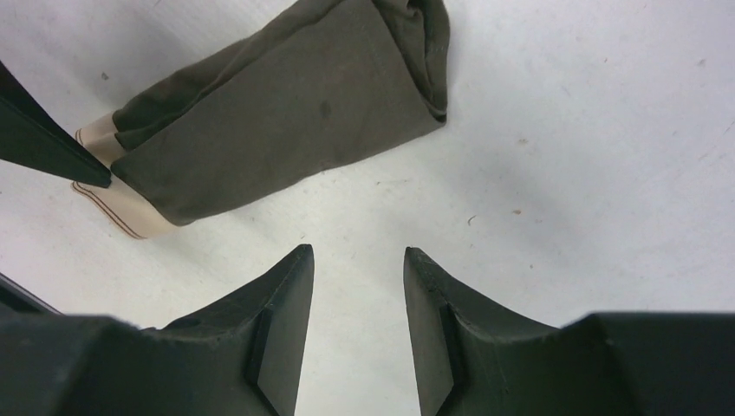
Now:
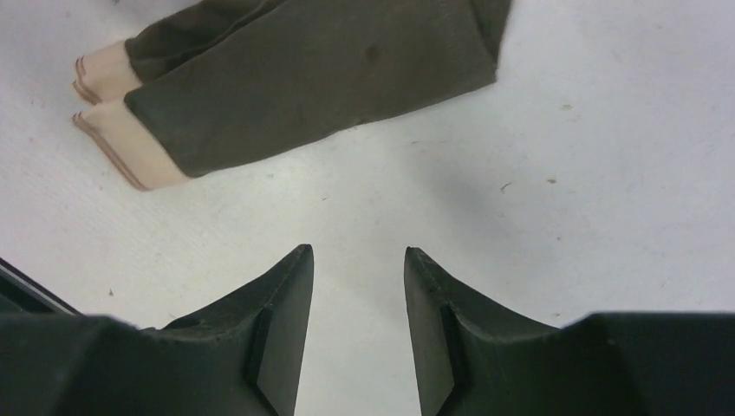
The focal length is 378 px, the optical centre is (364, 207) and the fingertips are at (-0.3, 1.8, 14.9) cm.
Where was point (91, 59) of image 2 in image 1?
[87, 131]
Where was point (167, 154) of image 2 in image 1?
[155, 207]
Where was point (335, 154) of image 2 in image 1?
[307, 197]
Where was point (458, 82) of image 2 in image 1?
[405, 130]
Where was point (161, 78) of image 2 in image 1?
[143, 144]
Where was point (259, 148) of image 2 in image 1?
[237, 196]
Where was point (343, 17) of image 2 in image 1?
[294, 80]
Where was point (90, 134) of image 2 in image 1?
[89, 196]
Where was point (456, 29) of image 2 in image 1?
[395, 83]
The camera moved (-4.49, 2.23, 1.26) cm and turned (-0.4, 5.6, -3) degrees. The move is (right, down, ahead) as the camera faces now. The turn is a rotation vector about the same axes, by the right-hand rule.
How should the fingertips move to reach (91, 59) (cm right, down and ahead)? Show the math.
Same point in image 1: (87, 131)
Lens distortion: small
With the camera's turn undone = (87, 131) rotated by (0.4, -5.6, 3) degrees = (30, 105)
Parallax in x = 30 - 91 = -61 px
Pixels from centre = 30 - 364 = -334 px
Depth = (focal length * move right - pixels from centre * move ahead) / parallax = (378 * (-4.49) - (-334) * 1.26) / (-61) = (-1697.22 - (-420.84)) / (-61) = -1276.38 / (-61) = 20.9 cm
Right of the camera ~ -15.3 cm
Down from the camera ~ -8.4 cm
Offset = (right, down, depth) - fingertips = (-15.3, -8.4, 20.9) - (-0.3, 1.8, 14.9) = (-15.0, -10.2, 6.0) cm
If I closed now, would that point be between the fingertips? no
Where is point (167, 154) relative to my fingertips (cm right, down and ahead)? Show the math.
Same point in image 1: (155, 207)
Lens distortion: small
With the camera's turn undone = (155, 207) rotated by (0.4, -5.6, 3) degrees = (104, 192)
Parallax in x = 104 - 167 = -63 px
Pixels from centre = 104 - 364 = -260 px
Depth = (focal length * move right - pixels from centre * move ahead) / parallax = (378 * (-4.49) - (-260) * 1.26) / (-63) = (-1697.22 - (-327.6)) / (-63) = -1369.62 / (-63) = 21.7 cm
Right of the camera = (x - centre x) * depth / focal length = (167 - 364) * 21.7 / 378 = -11.3 cm
Down from the camera = (y - centre y) * depth / focal length = (154 - 207) * 21.7 / 378 = -3.0 cm
Offset = (right, down, depth) - fingertips = (-11.3, -3.0, 21.7) - (-0.3, 1.8, 14.9) = (-11.0, -4.8, 6.8) cm
If I closed now, would that point be between the fingertips? no
